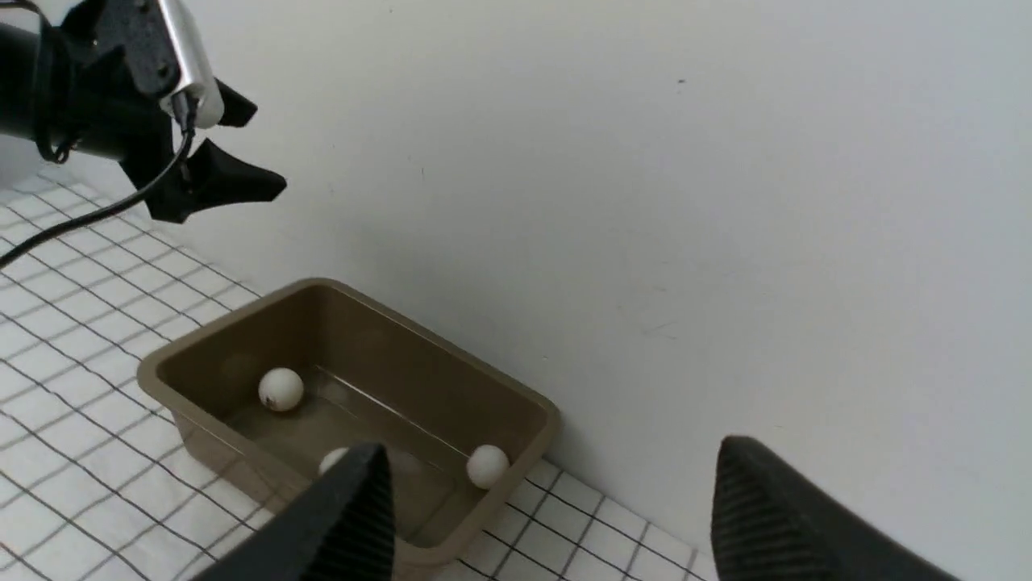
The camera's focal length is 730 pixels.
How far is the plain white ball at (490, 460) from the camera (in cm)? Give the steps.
True size ≈ 3.9 cm
Endpoints: (470, 480), (501, 450)
Apparent size = √((501 - 470)² + (480 - 450)²) = 43 px
Depth = focal length · true size / apparent size = 730 · 3.9 / 43 = 66.2 cm
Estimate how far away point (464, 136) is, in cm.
66.0
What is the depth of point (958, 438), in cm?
55.2
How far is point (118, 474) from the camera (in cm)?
60.9
